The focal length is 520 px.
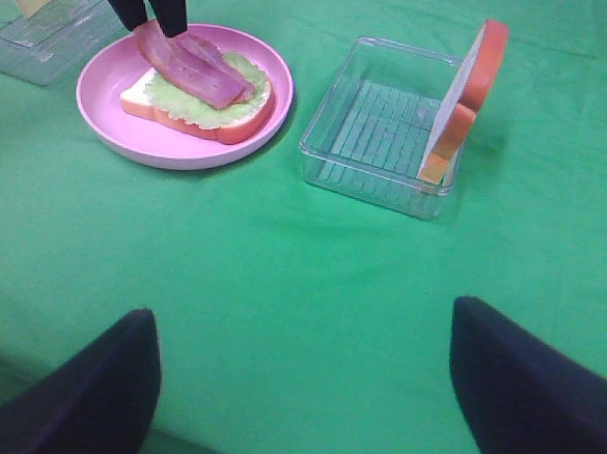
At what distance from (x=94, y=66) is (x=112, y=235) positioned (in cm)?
19.9

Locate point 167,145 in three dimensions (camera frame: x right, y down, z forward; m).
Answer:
(-0.128, -0.076, 0.483)

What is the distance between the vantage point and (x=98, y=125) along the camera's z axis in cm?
47.6

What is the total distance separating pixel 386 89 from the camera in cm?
56.3

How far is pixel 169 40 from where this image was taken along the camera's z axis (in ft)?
1.555

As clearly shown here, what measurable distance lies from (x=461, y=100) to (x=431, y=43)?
0.263 m

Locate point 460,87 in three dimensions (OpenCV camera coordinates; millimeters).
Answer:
(126, -113, 417)

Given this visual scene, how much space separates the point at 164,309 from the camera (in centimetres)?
38.3

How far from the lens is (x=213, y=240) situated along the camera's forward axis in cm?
42.3

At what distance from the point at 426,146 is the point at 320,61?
7.41 inches

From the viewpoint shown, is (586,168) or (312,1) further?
(312,1)

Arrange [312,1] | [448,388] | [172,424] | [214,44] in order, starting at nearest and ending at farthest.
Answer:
[172,424], [448,388], [214,44], [312,1]

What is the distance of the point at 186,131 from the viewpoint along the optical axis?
19.29 inches

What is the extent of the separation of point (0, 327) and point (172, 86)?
25.7cm

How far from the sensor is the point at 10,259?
40.0 cm

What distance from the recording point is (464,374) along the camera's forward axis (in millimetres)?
114

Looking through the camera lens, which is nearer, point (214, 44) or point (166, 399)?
point (166, 399)

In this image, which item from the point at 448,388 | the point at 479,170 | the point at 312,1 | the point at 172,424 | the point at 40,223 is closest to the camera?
the point at 172,424

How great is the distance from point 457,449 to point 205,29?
473 millimetres

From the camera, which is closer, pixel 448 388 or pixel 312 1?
pixel 448 388

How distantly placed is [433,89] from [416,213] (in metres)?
0.179

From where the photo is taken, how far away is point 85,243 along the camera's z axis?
1.356ft

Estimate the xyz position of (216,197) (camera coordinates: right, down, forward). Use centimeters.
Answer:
(-7.6, -2.6, 45.1)
